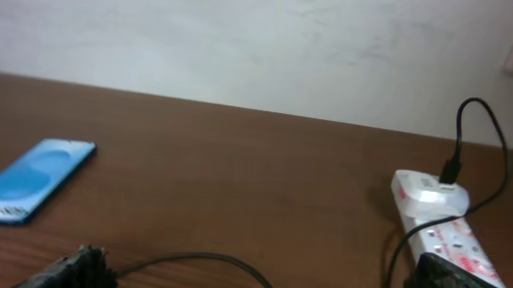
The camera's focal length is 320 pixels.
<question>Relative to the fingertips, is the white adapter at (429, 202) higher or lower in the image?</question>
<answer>The white adapter at (429, 202) is higher in the image.</answer>
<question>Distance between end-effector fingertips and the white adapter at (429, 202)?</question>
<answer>The fingertips are 30.0 cm from the white adapter at (429, 202).</answer>
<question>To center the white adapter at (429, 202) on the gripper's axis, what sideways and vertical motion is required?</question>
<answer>The sideways and vertical offset from the gripper's axis to the white adapter at (429, 202) is 17.4 cm to the right and 12.1 cm down.</answer>
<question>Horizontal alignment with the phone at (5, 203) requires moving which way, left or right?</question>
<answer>I'm going with left.</answer>
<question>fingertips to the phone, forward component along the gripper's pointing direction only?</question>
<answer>About 19.9 cm along the axis.</answer>
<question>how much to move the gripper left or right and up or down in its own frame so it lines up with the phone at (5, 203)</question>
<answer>The in-plane displacement from the gripper axis to the phone at (5, 203) amounts to 26.4 cm to the left and 11.6 cm down.</answer>
